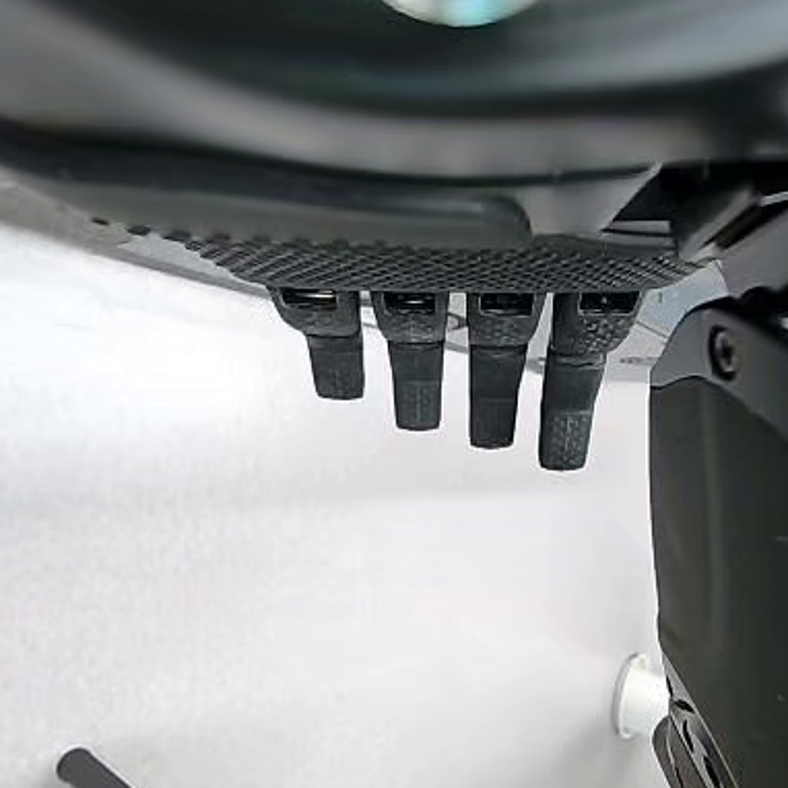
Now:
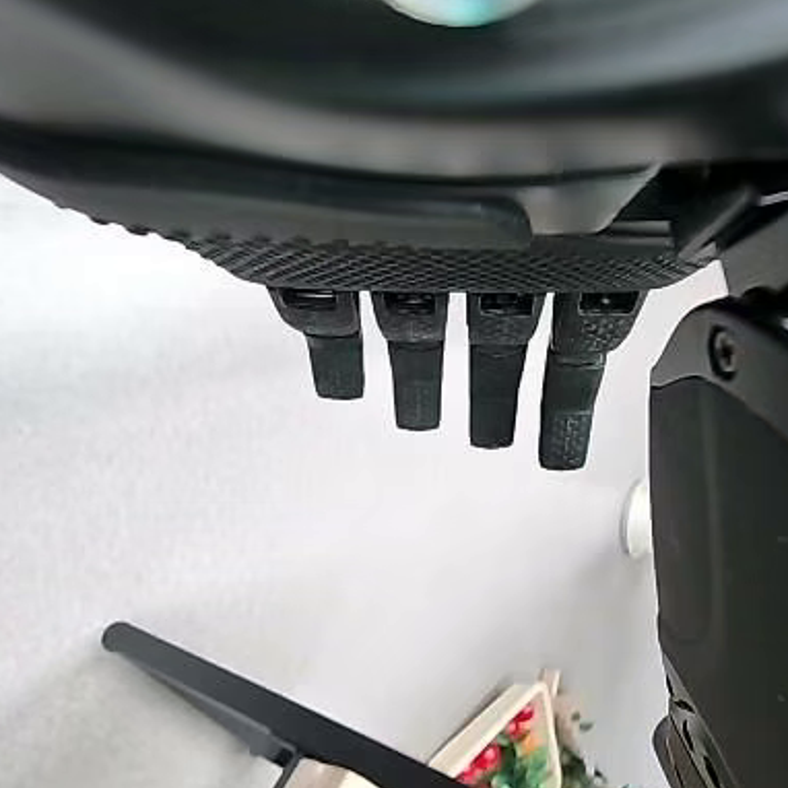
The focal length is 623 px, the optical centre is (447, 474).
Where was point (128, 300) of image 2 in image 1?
[175, 425]
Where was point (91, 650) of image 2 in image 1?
[43, 777]
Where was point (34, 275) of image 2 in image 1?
[94, 393]
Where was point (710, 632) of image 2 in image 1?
on the gripper
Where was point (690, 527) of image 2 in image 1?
on the gripper
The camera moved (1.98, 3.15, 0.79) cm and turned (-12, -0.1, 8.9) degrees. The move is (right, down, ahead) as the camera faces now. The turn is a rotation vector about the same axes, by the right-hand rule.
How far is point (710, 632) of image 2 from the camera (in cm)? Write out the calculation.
Match in image 1: it moves with the camera, so can't triangulate
Depth ≈ 7.8 cm
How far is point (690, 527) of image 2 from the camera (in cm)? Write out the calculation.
Match in image 1: it moves with the camera, so can't triangulate
Depth ≈ 7.8 cm
